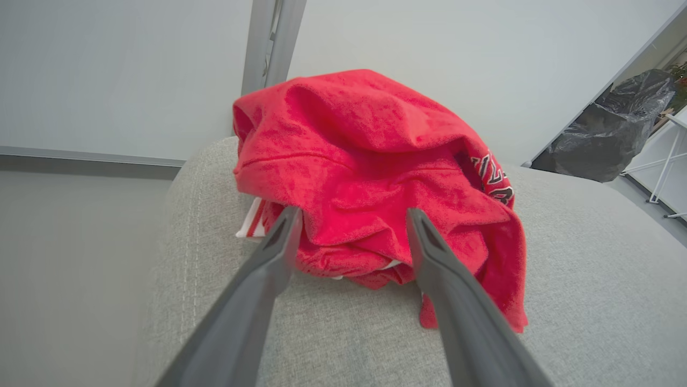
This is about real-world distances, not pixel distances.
Query: I want to know how far pixel [297, 199] is from pixel [623, 41].
Result: 103 centimetres.
Query: Pick the farther one: pixel [408, 37] or the seat at [590, 258].
Result: Pixel [408, 37].
Query: Has pixel [376, 126] got more than 5 centimetres of space between it and the camera? Reply YES or NO.
Result: YES.
Query: Is the camera more than 20 centimetres away from pixel [164, 99]? Reply YES or NO.
Result: YES.
Query: What is the distance between the camera and pixel [623, 41]?
Result: 66 centimetres.
Query: Work out whether pixel [297, 199] or pixel [502, 270] is the more distant one.
Result: Pixel [502, 270].
Query: what is distance of pixel [357, 359] to the camera
Result: 14 centimetres.
